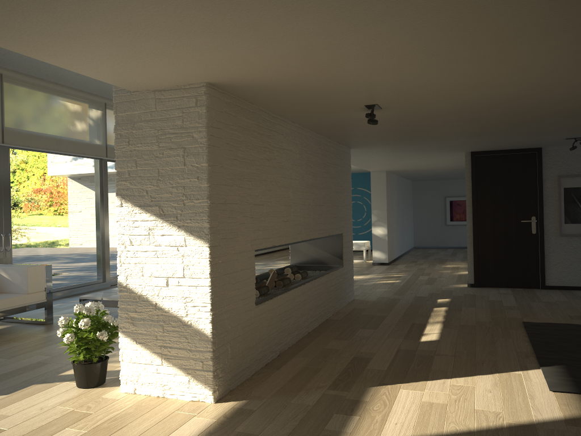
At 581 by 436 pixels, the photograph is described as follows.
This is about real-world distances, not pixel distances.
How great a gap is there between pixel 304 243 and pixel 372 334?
1.85m

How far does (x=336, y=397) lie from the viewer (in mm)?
3106

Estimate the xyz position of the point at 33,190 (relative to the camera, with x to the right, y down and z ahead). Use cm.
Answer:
(-347, -28, 680)

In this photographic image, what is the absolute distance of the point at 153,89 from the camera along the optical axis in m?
3.19

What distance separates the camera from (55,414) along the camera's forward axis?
296cm

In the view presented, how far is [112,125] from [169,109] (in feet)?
18.2

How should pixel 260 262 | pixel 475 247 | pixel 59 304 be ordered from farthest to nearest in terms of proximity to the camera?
pixel 260 262 → pixel 475 247 → pixel 59 304

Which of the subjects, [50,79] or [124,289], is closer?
[124,289]

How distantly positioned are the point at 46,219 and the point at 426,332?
5.30 metres

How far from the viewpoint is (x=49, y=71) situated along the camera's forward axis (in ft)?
21.5

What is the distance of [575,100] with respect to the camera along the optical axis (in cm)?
387

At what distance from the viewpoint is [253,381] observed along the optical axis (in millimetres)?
3448

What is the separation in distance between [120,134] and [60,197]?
4547 mm

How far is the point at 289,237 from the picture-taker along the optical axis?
4.33m

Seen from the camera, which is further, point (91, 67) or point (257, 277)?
point (257, 277)

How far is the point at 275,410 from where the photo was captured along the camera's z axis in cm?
293

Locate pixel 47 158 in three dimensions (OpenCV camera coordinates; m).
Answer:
(-3.40, -0.75, 7.03)

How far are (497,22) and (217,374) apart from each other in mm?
2455

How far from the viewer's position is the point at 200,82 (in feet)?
10.0

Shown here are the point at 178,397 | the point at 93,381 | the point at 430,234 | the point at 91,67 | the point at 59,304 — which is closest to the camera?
the point at 91,67

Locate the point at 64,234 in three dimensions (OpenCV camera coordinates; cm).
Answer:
(-327, 34, 730)

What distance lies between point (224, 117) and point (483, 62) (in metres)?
1.59

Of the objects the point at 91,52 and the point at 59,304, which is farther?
the point at 59,304
